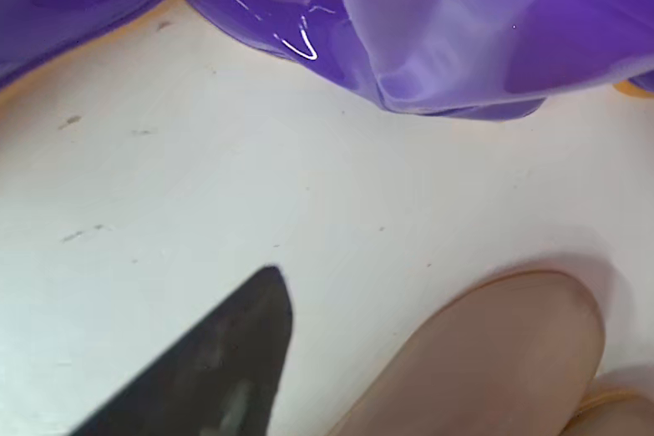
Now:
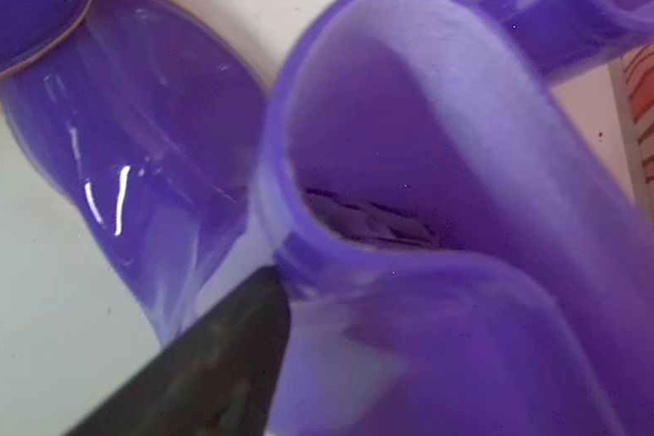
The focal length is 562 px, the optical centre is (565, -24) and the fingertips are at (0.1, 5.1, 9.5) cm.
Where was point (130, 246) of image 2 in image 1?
[327, 60]
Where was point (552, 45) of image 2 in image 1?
out of view
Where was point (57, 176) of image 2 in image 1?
[263, 44]
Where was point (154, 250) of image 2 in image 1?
[342, 54]
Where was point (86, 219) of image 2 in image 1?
[294, 59]
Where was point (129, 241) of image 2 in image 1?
[324, 57]
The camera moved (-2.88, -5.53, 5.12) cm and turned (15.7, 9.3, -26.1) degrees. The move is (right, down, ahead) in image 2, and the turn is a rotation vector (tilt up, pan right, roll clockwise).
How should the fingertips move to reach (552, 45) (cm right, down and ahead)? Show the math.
In image 1: out of view, so can't triangulate
Estimated depth ≈ 16.4 cm
Right of the camera = (x - centre x) * depth / focal length = (552 - 565) * 16.4 / 562 = -0.4 cm
Down from the camera = (y - centre y) * depth / focal length = (45 - (-24)) * 16.4 / 562 = 2.0 cm
Offset = (right, down, depth) - fingertips = (-0.4, 2.0, 16.4) - (0.1, 5.1, 9.5) = (-0.5, -3.1, 6.9) cm
Between the fingers? no
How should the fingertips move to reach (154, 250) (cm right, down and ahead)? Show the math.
In image 1: (342, 54)
Lens distortion: small, but non-square pixels can throw off triangulation
Estimated depth ≈ 23.9 cm
Right of the camera ≈ -17.4 cm
Down from the camera ≈ 10.9 cm
Offset = (right, down, depth) - fingertips = (-17.4, 10.9, 23.9) - (0.1, 5.1, 9.5) = (-17.5, 5.8, 14.4) cm
Between the fingers? no
